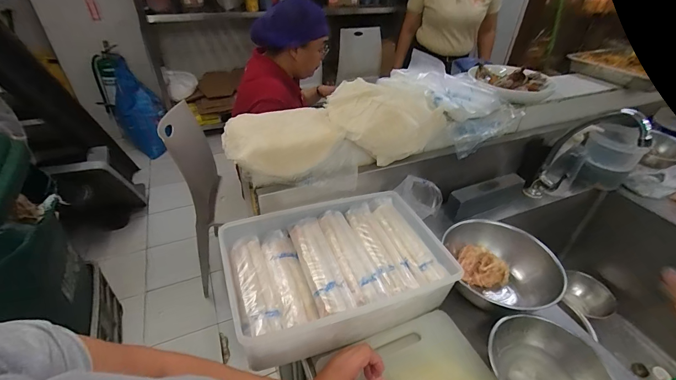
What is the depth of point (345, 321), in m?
0.557
